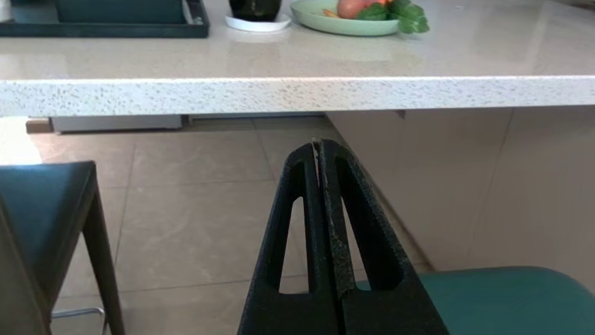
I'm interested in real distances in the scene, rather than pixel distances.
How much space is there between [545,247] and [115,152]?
177.7 cm

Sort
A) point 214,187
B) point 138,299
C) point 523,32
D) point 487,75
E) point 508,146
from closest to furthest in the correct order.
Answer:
point 487,75
point 523,32
point 508,146
point 138,299
point 214,187

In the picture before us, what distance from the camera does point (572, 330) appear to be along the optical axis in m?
0.528

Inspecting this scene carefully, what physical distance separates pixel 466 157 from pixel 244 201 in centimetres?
90.4

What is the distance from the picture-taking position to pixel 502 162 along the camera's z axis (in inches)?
42.46

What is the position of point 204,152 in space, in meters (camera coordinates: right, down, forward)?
(-0.436, -0.071, 2.142)

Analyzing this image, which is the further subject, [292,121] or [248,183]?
[292,121]

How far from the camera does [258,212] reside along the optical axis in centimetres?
175.5

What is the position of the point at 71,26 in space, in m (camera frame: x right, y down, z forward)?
(-0.291, -0.182, 0.578)

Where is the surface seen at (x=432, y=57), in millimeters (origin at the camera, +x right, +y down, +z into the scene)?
(181, -147, 618)

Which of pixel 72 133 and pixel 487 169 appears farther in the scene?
pixel 72 133

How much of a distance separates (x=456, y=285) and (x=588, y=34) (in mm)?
566

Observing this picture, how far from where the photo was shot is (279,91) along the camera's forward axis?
1.667ft

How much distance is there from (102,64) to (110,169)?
156.9 centimetres

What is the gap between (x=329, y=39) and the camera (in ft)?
2.183

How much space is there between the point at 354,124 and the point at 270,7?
54.16 inches

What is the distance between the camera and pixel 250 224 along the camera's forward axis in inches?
66.63

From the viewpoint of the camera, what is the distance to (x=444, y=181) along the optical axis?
132.6 centimetres

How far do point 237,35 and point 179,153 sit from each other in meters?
1.541

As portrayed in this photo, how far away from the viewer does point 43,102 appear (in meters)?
0.454

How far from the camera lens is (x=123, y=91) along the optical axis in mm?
469

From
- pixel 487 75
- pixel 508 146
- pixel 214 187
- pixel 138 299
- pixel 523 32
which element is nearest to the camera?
pixel 487 75

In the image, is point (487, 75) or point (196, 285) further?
point (196, 285)
